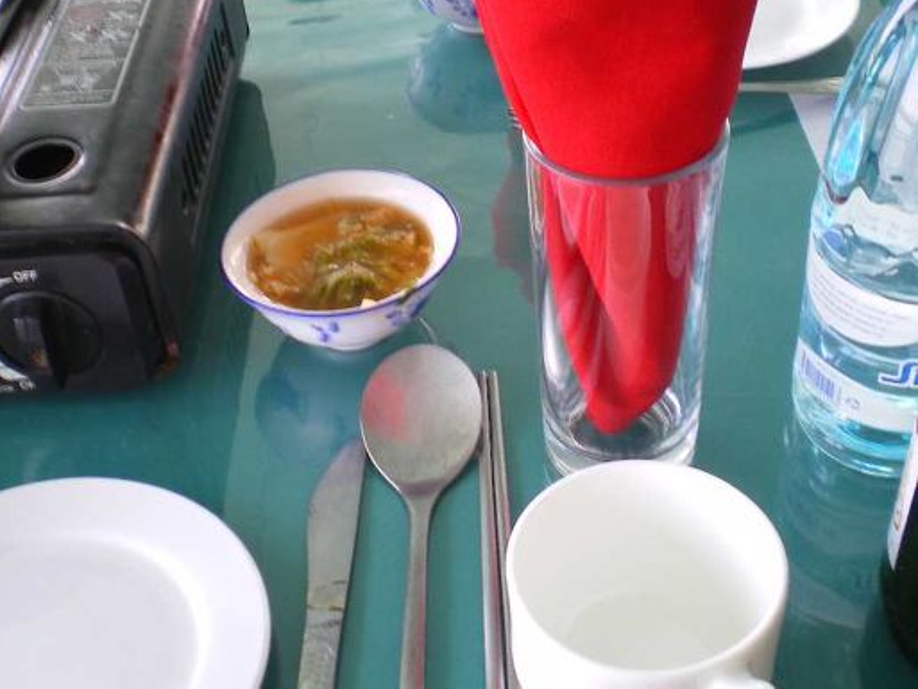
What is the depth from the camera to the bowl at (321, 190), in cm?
57.5
